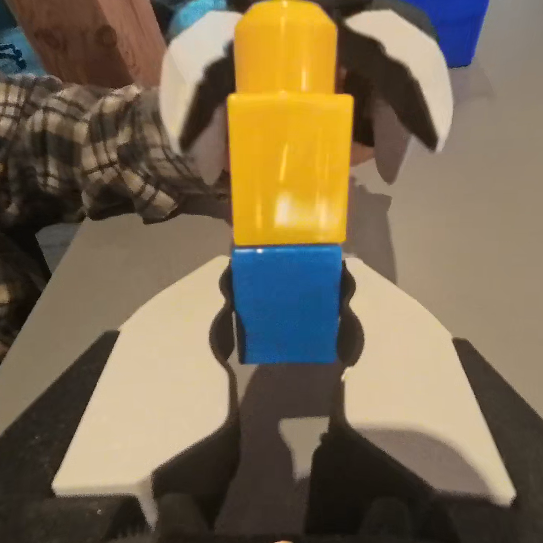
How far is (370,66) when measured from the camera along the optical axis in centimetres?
16.2

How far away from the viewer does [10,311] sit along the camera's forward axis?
0.369 metres

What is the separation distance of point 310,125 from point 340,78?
0.410 ft

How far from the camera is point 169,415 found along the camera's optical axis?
0.238 feet

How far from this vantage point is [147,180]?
0.337m

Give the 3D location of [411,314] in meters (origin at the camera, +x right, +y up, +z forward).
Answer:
(0.035, -0.011, 0.099)

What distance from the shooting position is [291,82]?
99 millimetres

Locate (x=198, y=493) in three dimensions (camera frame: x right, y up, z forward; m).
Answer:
(-0.013, -0.039, 0.070)

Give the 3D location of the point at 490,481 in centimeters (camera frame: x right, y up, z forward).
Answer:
(3.5, -3.3, 6.1)

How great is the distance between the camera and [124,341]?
3.58 inches

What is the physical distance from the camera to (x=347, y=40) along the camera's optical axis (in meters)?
0.169

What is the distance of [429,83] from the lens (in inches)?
5.25

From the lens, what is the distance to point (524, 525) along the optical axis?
0.055 metres
